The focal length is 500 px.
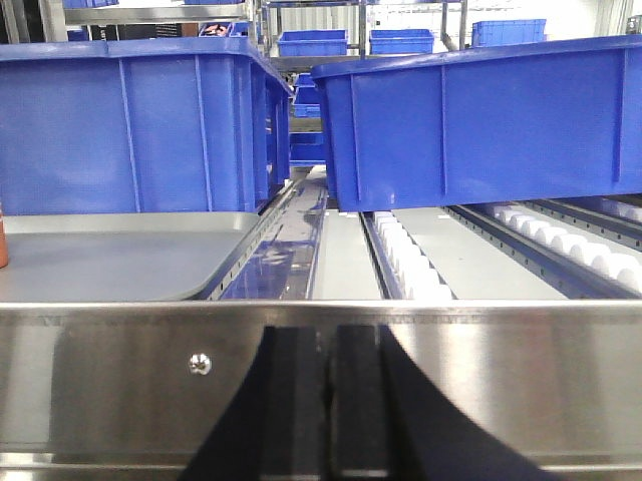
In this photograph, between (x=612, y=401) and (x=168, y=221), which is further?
(x=168, y=221)

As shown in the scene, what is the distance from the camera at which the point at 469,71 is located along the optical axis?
0.56m

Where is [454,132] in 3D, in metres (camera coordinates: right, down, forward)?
(0.158, -0.108, 0.583)

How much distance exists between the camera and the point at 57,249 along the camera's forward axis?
397mm

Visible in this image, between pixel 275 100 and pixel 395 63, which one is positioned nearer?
pixel 395 63

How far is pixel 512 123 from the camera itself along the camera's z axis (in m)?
0.58

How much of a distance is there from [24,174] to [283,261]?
0.29 metres

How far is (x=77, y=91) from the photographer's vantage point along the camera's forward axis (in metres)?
0.45

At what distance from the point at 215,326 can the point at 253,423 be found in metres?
0.13

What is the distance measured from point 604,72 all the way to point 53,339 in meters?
0.59

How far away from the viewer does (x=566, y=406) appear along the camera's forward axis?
193mm

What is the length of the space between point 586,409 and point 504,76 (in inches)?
17.83

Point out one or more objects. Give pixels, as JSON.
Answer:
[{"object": "grey tray", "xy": [120, 261]}]

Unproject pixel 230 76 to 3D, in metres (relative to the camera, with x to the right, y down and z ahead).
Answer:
(-0.082, -0.134, 0.449)

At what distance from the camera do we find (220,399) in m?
0.20

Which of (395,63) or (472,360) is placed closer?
(472,360)

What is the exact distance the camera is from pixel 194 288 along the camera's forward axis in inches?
11.22

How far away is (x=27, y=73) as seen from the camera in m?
0.45
